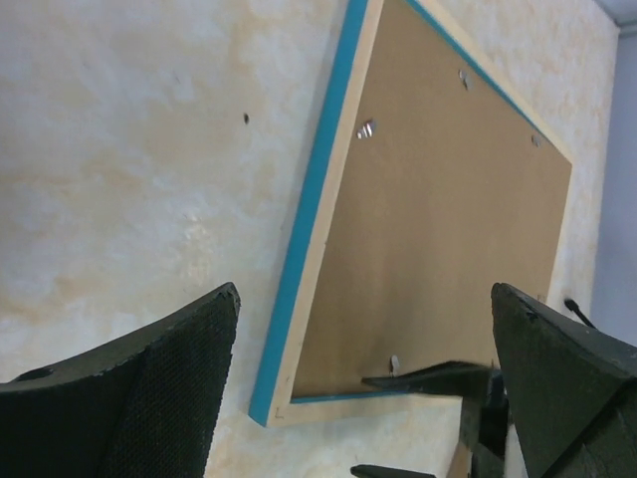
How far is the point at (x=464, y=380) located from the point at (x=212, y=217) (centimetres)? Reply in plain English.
A straight line from the point at (x=464, y=380) to the point at (x=212, y=217) would be 18.2cm long.
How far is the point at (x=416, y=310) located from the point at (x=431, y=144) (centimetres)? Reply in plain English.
A straight line from the point at (x=416, y=310) to the point at (x=431, y=144) would be 14.7cm long.
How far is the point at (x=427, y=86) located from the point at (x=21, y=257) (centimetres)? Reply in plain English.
A straight line from the point at (x=427, y=86) to the point at (x=21, y=257) would be 30.4cm long.
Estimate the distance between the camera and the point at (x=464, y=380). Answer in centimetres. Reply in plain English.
The point at (x=464, y=380) has a depth from the camera of 25.9cm.
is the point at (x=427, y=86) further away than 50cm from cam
Nope.
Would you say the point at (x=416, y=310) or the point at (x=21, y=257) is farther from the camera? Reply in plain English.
Of the point at (x=416, y=310) and the point at (x=21, y=257), the more distant from the viewpoint is the point at (x=416, y=310).
